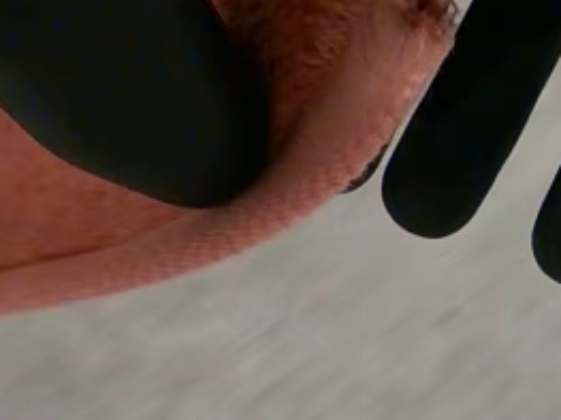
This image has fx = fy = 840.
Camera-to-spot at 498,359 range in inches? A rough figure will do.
Its depth is about 21 in.
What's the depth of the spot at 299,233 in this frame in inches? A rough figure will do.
Around 21 in.
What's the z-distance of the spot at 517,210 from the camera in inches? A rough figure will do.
Roughly 22 in from the viewpoint.
